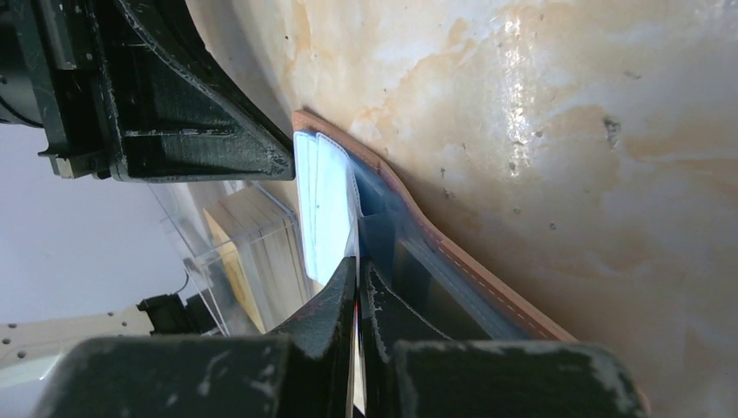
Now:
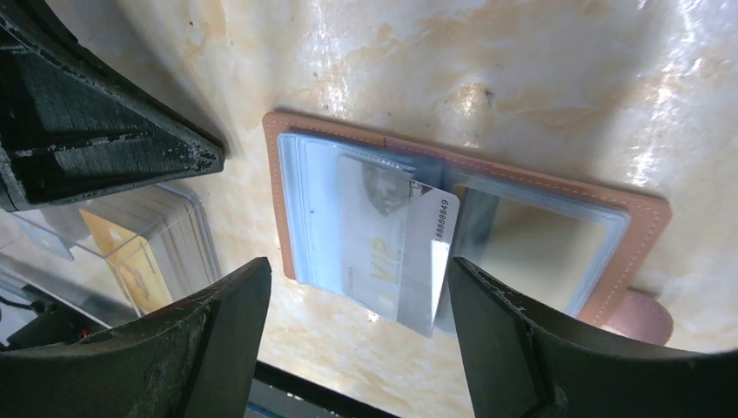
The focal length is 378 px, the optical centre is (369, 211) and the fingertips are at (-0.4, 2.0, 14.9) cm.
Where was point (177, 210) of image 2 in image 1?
[274, 223]
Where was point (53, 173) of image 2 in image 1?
[159, 155]
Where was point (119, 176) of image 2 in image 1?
[206, 167]
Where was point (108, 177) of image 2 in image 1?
[197, 166]
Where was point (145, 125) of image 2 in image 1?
[231, 123]
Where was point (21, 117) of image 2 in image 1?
[142, 104]
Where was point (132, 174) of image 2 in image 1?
[216, 167]
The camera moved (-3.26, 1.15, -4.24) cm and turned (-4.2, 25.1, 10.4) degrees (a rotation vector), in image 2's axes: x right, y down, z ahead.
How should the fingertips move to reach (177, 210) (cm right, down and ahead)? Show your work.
Match in image 1: (274, 223)
Lens distortion: small
Without the rotation = (274, 223) rotated by (4.2, -25.1, -10.4) degrees = (64, 233)
Disparity in x = 64 - 177 = -113 px
Pixels from centre = 64 - 369 = -305 px
Depth = (focal length * move right - pixels from centre * move ahead) / disparity = (378 * (-3.26) - (-305) * (-4.24)) / (-113) = (-1232.28 - 1293.2) / (-113) = -2525.48 / (-113) = 22.3 cm
Right of the camera = (x - centre x) * depth / focal length = (177 - 369) * 22.3 / 378 = -11.3 cm
Down from the camera = (y - centre y) * depth / focal length = (210 - 211) * 22.3 / 378 = -0.1 cm
Offset = (right, down, depth) - fingertips = (-11.3, -0.1, 22.3) - (-0.4, 2.0, 14.9) = (-10.9, -2.1, 7.4) cm
Between the fingers? no
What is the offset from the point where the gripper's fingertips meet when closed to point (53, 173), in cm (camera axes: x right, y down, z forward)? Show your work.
Match in image 1: (159, 155)
Lens distortion: small
Without the rotation = (159, 155) rotated by (4.2, -25.1, -10.4) degrees = (-176, 170)
Disparity in x = -176 - 53 = -229 px
Pixels from centre = -176 - 369 = -545 px
Depth = (focal length * move right - pixels from centre * move ahead) / disparity = (378 * (-3.26) - (-545) * (-4.24)) / (-229) = (-1232.28 - 2310.8) / (-229) = -3543.08 / (-229) = 15.5 cm
Right of the camera ~ -13.2 cm
Down from the camera ~ -1.6 cm
Offset = (right, down, depth) - fingertips = (-13.2, -1.6, 15.5) - (-0.4, 2.0, 14.9) = (-12.8, -3.6, 0.6) cm
Between the fingers? no
